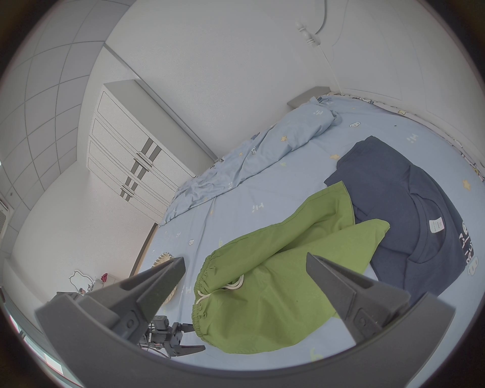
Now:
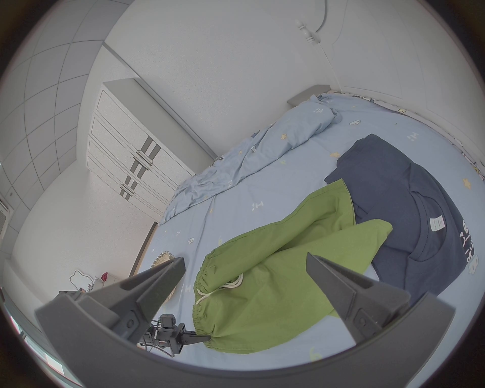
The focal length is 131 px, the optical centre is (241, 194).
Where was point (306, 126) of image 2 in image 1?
[306, 128]
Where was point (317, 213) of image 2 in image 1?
[317, 215]
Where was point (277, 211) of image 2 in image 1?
[278, 213]
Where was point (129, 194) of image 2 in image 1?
[129, 195]
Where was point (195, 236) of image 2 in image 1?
[195, 237]
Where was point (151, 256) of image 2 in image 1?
[151, 257]
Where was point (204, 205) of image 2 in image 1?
[205, 207]
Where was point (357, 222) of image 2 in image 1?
[356, 223]
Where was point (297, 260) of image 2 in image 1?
[297, 261]
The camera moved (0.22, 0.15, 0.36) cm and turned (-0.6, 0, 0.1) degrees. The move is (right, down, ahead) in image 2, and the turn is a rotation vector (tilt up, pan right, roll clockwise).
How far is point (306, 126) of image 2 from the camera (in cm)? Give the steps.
Same point in image 1: (306, 128)
Lens distortion: too large to triangulate
Depth by eye: about 52.4 cm
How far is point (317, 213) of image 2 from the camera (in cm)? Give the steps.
Same point in image 1: (317, 215)
Lens distortion: too large to triangulate
Depth by eye: about 28.2 cm
